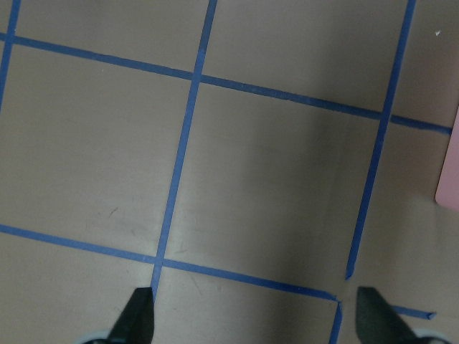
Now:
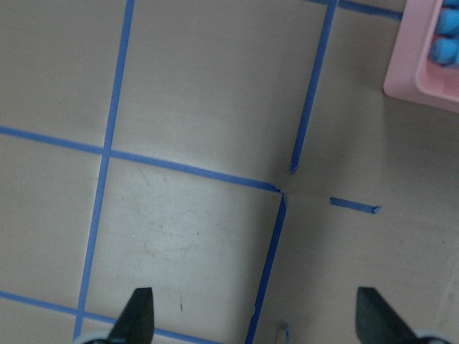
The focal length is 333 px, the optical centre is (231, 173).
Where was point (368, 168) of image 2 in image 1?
[422, 275]
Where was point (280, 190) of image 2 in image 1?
[335, 299]
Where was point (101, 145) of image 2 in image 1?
[153, 255]
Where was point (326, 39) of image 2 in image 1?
[379, 153]
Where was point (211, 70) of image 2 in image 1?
[266, 181]
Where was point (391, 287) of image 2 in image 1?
out of view
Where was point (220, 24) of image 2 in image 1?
[276, 138]
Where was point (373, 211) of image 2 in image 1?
[428, 317]
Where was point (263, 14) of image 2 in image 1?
[318, 129]
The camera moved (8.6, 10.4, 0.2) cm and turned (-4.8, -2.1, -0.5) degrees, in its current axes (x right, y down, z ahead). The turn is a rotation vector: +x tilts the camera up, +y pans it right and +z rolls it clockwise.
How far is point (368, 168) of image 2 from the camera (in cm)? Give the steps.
In image 1: (422, 275)
Lens distortion: small
Corrected for the turn = (422, 275) rotated by (4.8, 2.1, 0.5) degrees = (433, 249)
Shift in y = 249 - 168 = 81 px
Pixels from centre = 249 - 173 = 76 px
Depth = (focal length × move down - pixels from centre × move ahead) / shift = (333 × 10.4 - 76 × 0.2) / 81 = (3463.2 - 15.2) / 81 = 3448 / 81 = 42.6 cm
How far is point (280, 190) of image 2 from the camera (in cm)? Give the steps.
In image 1: (335, 299)
Lens distortion: small
Corrected for the turn = (335, 299) rotated by (4.8, 2.1, 0.5) degrees = (344, 270)
Shift in y = 270 - 190 = 80 px
Pixels from centre = 270 - 173 = 97 px
Depth = (focal length × move down - pixels from centre × move ahead) / shift = (333 × 10.4 - 97 × 0.2) / 80 = (3463.2 - 19.4) / 80 = 3443.8 / 80 = 43.0 cm
